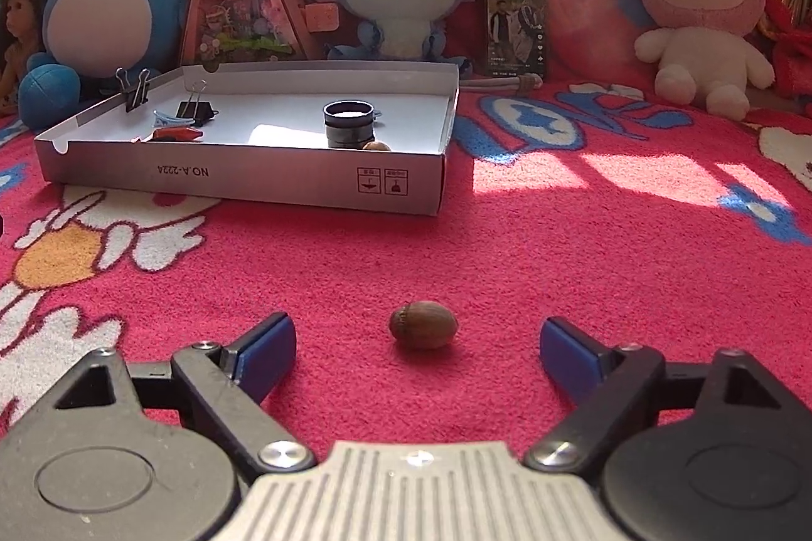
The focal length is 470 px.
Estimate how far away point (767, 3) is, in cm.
42.4
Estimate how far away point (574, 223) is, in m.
0.236
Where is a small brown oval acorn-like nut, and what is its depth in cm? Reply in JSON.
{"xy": [425, 324], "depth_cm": 15.8}
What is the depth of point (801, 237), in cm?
22.5
